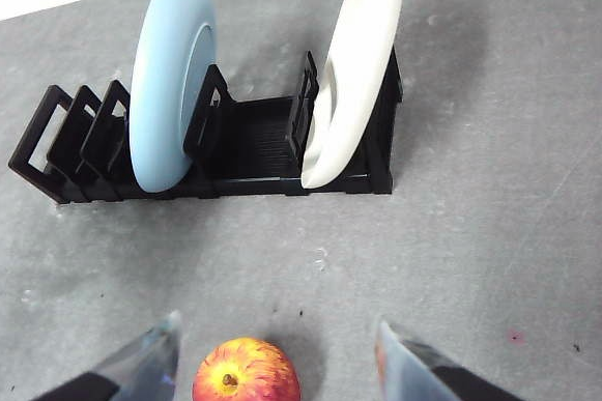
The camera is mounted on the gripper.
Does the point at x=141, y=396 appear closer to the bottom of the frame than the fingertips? Yes.
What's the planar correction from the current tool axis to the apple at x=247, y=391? Shift 2.1 centimetres to the left and 13.1 centimetres down.
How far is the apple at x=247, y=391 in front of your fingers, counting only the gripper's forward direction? Close to 13.4 centimetres.
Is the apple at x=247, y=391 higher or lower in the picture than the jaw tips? The apple at x=247, y=391 is lower in the picture.
